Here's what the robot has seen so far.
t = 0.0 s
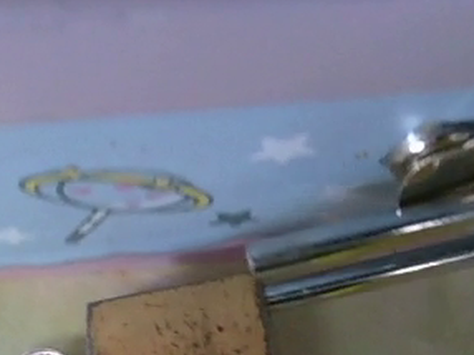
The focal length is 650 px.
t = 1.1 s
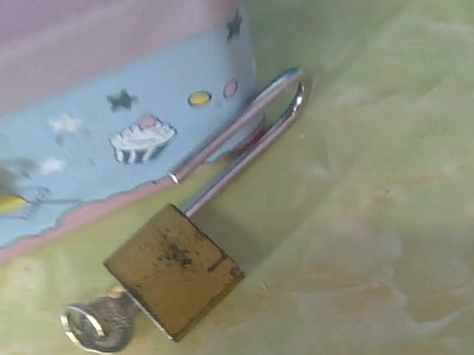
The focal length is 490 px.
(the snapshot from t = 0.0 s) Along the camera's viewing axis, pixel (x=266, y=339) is 0.086 m out.
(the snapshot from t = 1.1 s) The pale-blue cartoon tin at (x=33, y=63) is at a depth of 0.091 m.
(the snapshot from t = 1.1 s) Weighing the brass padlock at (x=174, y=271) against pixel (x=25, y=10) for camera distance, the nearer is pixel (x=25, y=10).
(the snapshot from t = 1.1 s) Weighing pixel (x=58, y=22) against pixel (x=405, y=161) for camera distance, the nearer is pixel (x=58, y=22).
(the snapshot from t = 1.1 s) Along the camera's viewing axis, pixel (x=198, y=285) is 0.128 m out.
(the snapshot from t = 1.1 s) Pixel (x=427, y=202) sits 0.140 m from the camera.
